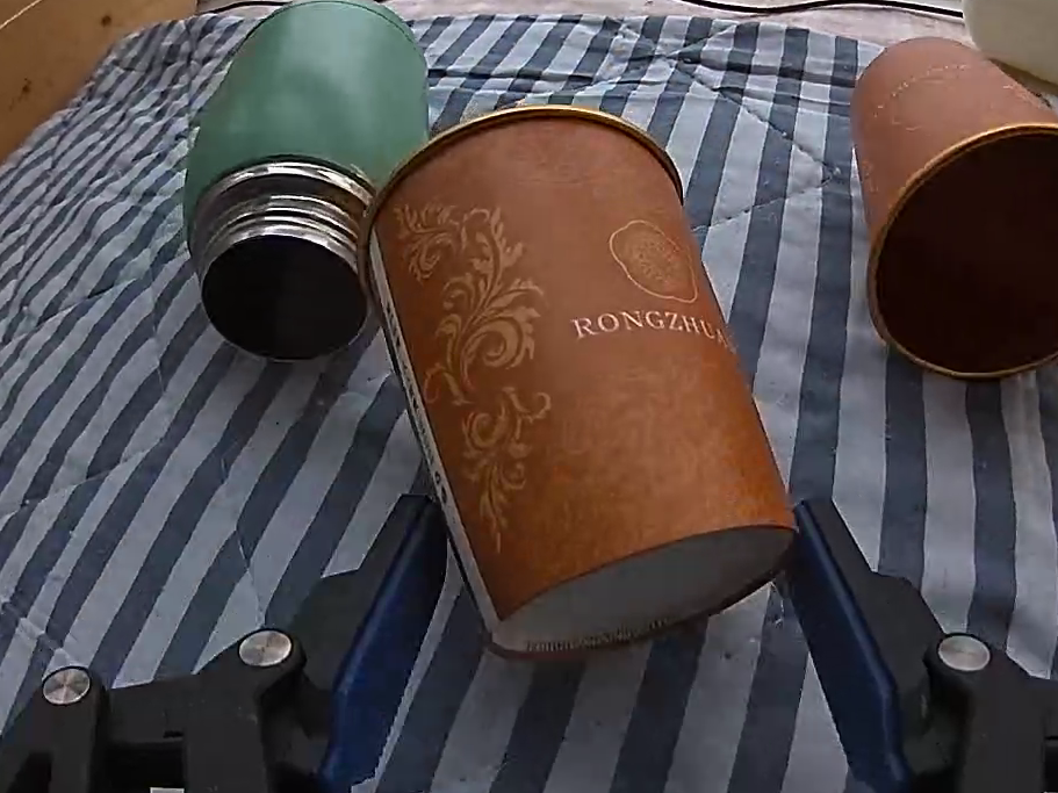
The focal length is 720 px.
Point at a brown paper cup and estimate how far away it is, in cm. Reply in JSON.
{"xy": [580, 396], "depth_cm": 9.8}
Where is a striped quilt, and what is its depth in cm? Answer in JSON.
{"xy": [57, 474], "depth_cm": 17.2}
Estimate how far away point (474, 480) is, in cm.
9.9
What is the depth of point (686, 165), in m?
0.238
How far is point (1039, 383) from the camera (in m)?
0.168
